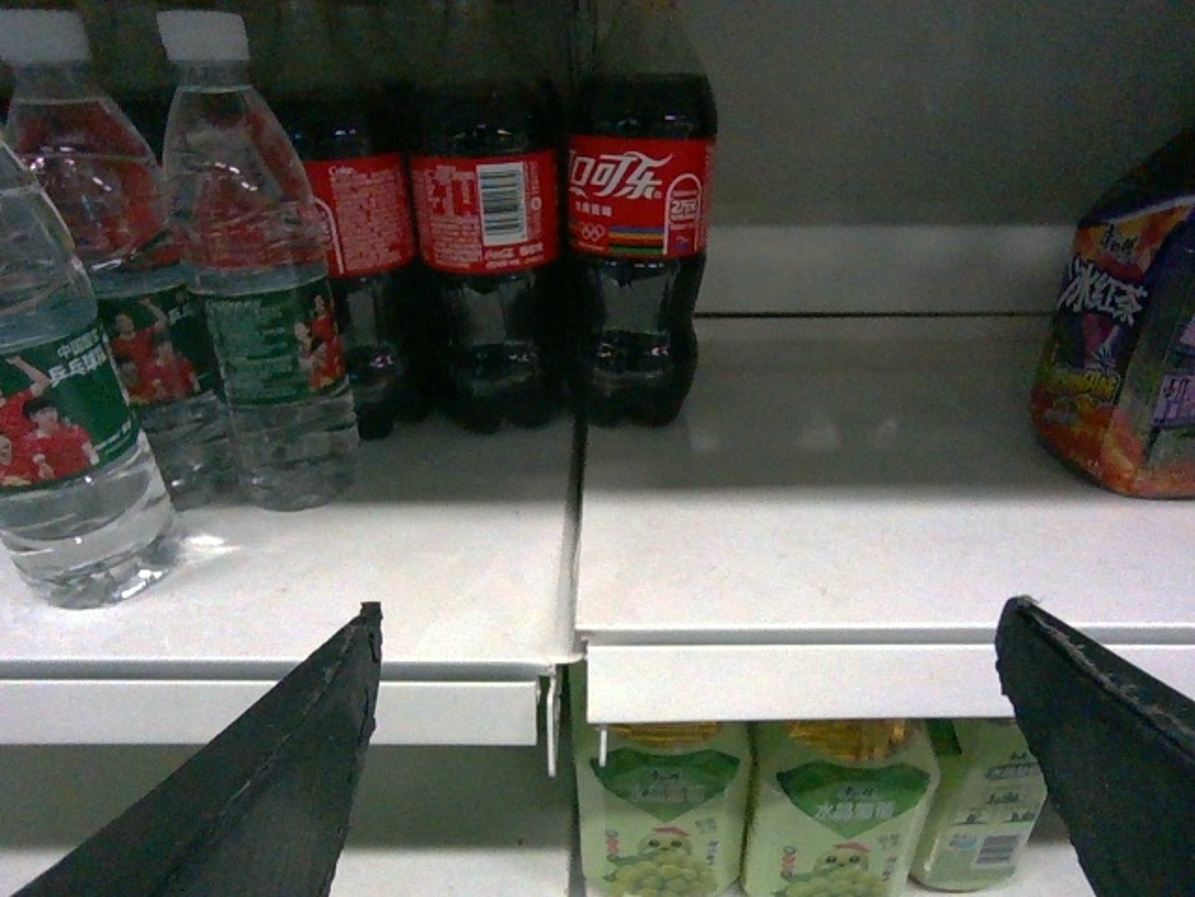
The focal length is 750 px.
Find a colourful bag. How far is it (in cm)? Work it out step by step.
Position in the image: (1121, 357)
Edge pixels: (1112, 185), (1112, 492)
Size in pixels = 492 − 185 = 307 px
Actual size ≈ 15.6 cm
Distance from the camera = focal length × actual size ÷ size in pixels = 750 × 15.6 ÷ 307 = 38.1 cm
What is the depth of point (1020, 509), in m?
0.37
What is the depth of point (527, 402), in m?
0.45
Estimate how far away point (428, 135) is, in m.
0.37
